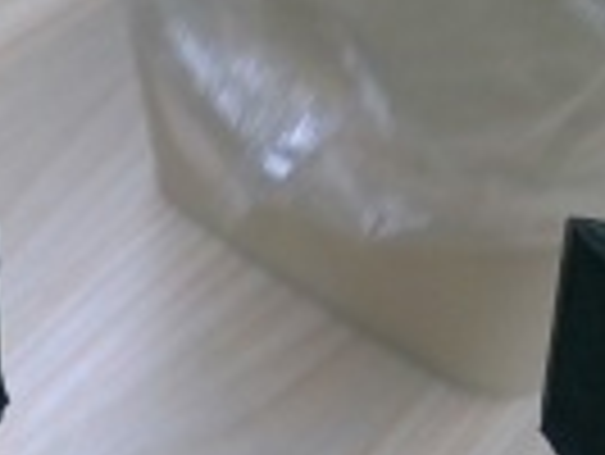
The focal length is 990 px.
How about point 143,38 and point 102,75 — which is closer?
point 143,38

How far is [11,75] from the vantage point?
33.8 centimetres

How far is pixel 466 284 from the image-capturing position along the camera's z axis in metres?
0.234

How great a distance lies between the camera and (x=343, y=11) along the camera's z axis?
18.4cm

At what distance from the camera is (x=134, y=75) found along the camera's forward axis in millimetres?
340

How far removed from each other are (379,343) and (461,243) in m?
0.075

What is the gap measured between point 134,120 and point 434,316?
129mm

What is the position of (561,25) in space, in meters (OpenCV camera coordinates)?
(0.040, -0.031, 0.159)

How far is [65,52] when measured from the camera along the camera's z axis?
34.4cm

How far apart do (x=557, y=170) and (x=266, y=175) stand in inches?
2.36

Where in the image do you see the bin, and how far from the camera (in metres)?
(502, 38), 0.165 metres

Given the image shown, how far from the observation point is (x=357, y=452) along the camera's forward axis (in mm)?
260

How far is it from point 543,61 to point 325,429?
13.2 centimetres

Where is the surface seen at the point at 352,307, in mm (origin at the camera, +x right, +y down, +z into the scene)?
(13, 22, 275)

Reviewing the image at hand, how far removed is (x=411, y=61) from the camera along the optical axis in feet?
0.586

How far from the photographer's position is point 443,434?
0.868ft

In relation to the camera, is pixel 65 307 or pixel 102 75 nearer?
pixel 65 307

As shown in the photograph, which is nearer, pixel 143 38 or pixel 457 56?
pixel 457 56
